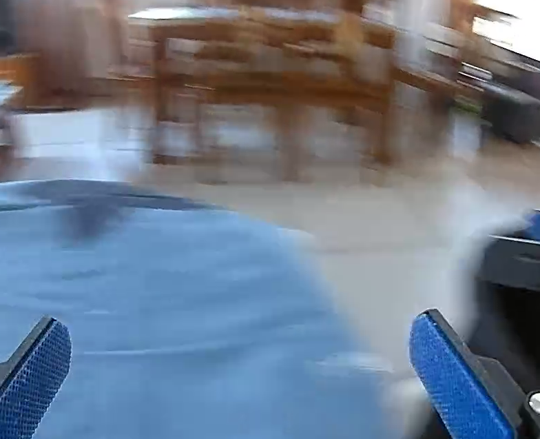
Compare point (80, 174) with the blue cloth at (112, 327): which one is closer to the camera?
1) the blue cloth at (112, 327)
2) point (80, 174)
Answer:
1)
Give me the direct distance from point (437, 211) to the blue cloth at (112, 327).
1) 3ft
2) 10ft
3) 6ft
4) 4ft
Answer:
3)
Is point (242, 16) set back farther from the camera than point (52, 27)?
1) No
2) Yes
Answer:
1)
